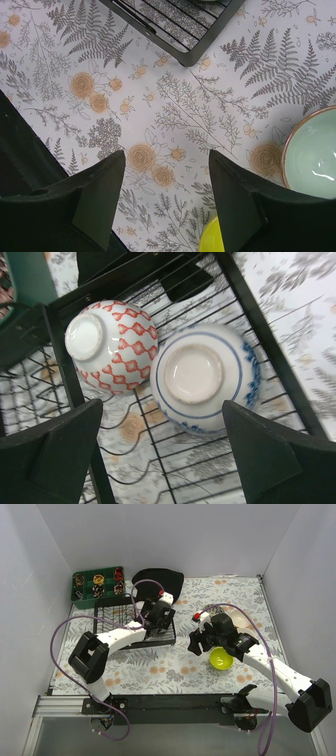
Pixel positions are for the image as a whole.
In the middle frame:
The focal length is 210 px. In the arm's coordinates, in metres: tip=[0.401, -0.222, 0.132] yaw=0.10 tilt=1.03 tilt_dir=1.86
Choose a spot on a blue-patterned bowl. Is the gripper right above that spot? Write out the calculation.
Blue-patterned bowl: pixel (202, 375)
Spot straight below the gripper: (171, 405)
Gap right in the image ≈ 0.027 m
Gap up in the image ≈ 0.023 m
Image right, in the arm's axes = (cos(yaw), sin(yaw)) = (cos(0.10), sin(0.10)) = (0.995, 0.100)
Image up, in the arm's axes = (-sin(yaw), cos(yaw)) = (-0.100, 0.995)
Move = gap right × image right + gap up × image up = 0.027 × (0.995, 0.100) + 0.023 × (-0.100, 0.995) = (0.025, 0.026) m
Goal = tip + move = (0.401, -0.222) + (0.025, 0.026) = (0.426, -0.196) m
Length of the move = √(0.025² + 0.026²) = 0.036 m
Lined up (within 0.02 m)? 0.036 ≥ 0.02, so no
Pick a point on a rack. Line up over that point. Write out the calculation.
Rack: pixel (263, 330)
Spot straight below the gripper: (171, 405)
Gap right in the image ≈ 0.079 m
Gap up in the image ≈ 0.069 m
Image right, in the arm's axes = (cos(yaw), sin(yaw)) = (cos(0.10), sin(0.10)) = (0.995, 0.100)
Image up, in the arm's axes = (-sin(yaw), cos(yaw)) = (-0.100, 0.995)
Move = gap right × image right + gap up × image up = 0.079 × (0.995, 0.100) + 0.069 × (-0.100, 0.995) = (0.072, 0.077) m
Goal = tip + move = (0.401, -0.222) + (0.072, 0.077) = (0.473, -0.145) m
Length of the move = √(0.072² + 0.077²) = 0.105 m
Lined up before moving (within 0.02 m)? 0.105 ≥ 0.02, so no
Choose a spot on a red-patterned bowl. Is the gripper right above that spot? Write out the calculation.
Red-patterned bowl: pixel (112, 344)
Spot straight below the gripper: (171, 405)
Gap right in the image ≈ -0.063 m
Gap up in the image ≈ 0.061 m
Image right, in the arm's axes = (cos(yaw), sin(yaw)) = (cos(0.10), sin(0.10)) = (0.995, 0.100)
Image up, in the arm's axes = (-sin(yaw), cos(yaw)) = (-0.100, 0.995)
Move = gap right × image right + gap up × image up = -0.063 × (0.995, 0.100) + 0.061 × (-0.100, 0.995) = (-0.069, 0.054) m
Goal = tip + move = (0.401, -0.222) + (-0.069, 0.054) = (0.332, -0.168) m
Length of the move = √((-0.069)² + 0.054²) = 0.088 m
Lined up (within 0.02 m)? 0.088 ≥ 0.02, so no
